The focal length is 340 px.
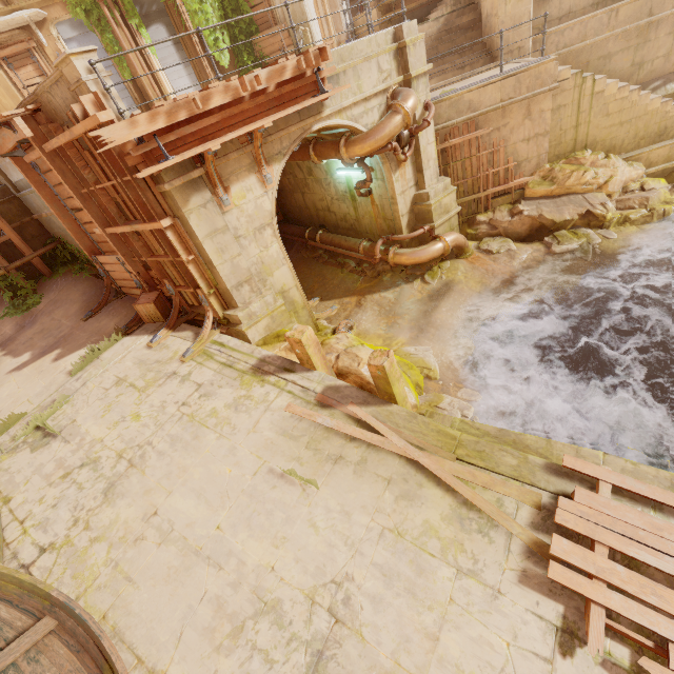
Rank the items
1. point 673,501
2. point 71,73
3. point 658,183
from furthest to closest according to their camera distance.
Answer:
point 658,183 > point 71,73 > point 673,501

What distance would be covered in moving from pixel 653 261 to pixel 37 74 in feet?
73.5

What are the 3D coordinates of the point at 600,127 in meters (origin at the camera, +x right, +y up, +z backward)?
(8.31, 6.59, -10.62)

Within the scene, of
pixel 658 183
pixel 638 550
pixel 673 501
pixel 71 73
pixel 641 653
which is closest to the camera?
pixel 641 653

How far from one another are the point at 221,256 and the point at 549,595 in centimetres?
791

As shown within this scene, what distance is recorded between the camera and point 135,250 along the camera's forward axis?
8.43 m

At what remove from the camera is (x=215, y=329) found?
8.40 metres

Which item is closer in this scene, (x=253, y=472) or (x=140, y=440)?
(x=253, y=472)

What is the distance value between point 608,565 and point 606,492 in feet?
3.06

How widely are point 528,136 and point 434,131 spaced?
3.23m

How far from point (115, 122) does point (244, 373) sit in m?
5.08

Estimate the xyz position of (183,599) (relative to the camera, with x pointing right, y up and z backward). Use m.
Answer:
(-2.06, -3.53, -4.53)

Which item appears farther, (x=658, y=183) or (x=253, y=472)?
(x=658, y=183)

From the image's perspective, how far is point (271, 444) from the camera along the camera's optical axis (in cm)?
603

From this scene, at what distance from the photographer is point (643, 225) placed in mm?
10523

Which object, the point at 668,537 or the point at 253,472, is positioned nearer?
the point at 668,537

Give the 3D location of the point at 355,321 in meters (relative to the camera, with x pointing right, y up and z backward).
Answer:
(0.58, 0.48, -10.62)

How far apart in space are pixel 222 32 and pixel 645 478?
2113 centimetres

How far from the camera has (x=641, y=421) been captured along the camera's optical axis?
6.86 metres

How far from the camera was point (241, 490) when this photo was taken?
551cm

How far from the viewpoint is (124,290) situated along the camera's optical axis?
33.7 ft

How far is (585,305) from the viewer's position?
30.5ft

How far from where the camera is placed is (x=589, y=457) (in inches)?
217
